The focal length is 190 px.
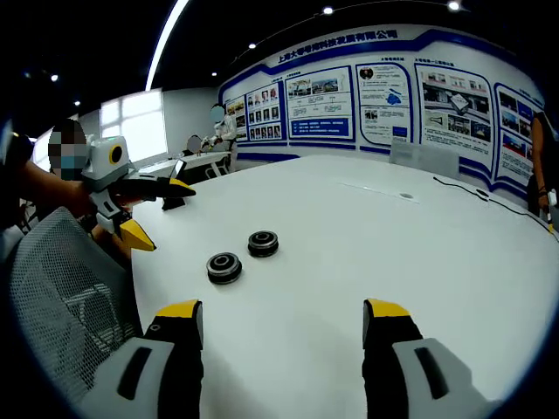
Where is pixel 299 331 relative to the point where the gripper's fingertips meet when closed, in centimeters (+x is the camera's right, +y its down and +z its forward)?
(1.0, 4.2, 1.7)

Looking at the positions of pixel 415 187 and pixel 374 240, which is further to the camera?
pixel 415 187

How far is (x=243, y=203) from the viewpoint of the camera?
0.44 meters

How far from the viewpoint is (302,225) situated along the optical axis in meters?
0.32

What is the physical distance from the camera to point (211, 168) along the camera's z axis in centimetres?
207.2

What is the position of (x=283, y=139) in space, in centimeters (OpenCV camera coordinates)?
(0.6, -130.6, 294.8)

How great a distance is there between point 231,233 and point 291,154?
9.423 ft

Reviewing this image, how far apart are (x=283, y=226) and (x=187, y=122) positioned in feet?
14.46

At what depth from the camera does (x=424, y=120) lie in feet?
4.44

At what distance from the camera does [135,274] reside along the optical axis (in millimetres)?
207

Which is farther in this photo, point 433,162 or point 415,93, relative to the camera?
point 415,93

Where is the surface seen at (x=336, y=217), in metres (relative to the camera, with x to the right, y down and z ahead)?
(0.102, 0.003, 0.343)

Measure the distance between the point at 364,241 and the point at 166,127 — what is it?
14.567ft

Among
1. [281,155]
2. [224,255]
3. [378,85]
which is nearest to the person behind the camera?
[224,255]

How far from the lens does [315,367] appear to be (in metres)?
0.11

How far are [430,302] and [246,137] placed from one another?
3.96m

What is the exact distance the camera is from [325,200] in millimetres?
430

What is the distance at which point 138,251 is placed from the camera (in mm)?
261

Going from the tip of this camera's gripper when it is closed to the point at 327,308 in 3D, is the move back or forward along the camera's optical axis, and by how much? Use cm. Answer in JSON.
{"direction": "forward", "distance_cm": 3.9}

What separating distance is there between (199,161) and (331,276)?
6.685ft

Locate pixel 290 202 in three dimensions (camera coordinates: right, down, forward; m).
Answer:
(0.017, -0.031, 0.425)

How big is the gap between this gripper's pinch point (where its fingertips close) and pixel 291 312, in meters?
0.05

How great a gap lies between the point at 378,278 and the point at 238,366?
178mm

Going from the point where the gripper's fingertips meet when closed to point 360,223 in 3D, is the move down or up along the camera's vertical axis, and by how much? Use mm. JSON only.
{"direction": "up", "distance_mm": 49}

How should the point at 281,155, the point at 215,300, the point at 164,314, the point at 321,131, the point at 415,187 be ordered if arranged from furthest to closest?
the point at 281,155
the point at 321,131
the point at 415,187
the point at 215,300
the point at 164,314

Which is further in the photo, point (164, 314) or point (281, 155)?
point (281, 155)

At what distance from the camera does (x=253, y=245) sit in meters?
0.24
